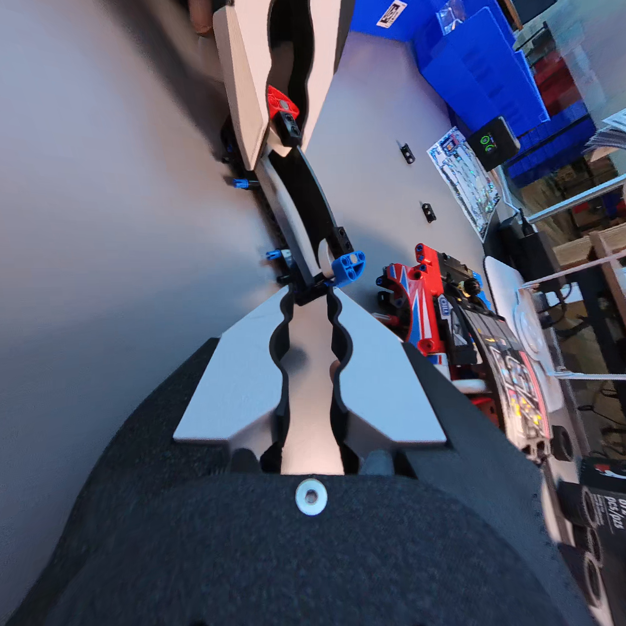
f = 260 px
Q: What's the range from the camera to the truck at 437,318 (centimetres)?
A: About 17.4 centimeters.
Q: the depth at the spot at pixel 586,246 (centimetres)?
A: About 188.2 centimeters.
Q: From the camera, how far is the spot at pixel 476,238 (centimetres)?
A: About 39.4 centimeters.
Q: Estimate depth: the printed sheet at 464,183. Report lengths in centimetres.
A: About 41.9 centimeters.
Q: Find the distance between the spot at pixel 339,49 and the camera. Report lengths in centimetres.
A: About 15.9 centimeters.
Q: The spot at pixel 546,312 or the spot at pixel 210,183, which one's closer?
A: The spot at pixel 210,183.
Q: Is the spot at pixel 29,356 nearer than 14 centimeters to the camera or not?
A: Yes.
